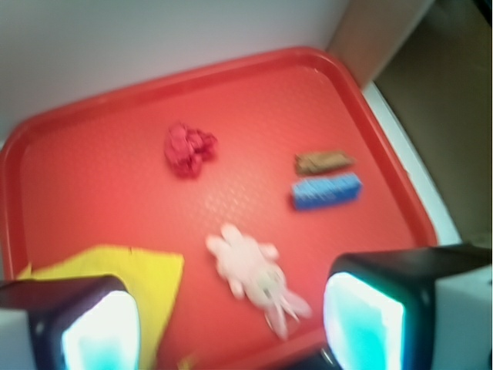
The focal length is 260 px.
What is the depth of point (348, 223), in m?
0.280
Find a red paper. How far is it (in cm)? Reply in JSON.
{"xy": [189, 148], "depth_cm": 27.4}
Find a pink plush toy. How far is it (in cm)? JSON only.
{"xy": [255, 274], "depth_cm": 24.1}
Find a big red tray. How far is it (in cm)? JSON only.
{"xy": [92, 186], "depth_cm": 27.7}
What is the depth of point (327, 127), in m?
0.310
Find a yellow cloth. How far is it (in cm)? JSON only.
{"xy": [151, 282], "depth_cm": 24.8}
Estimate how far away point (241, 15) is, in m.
0.271
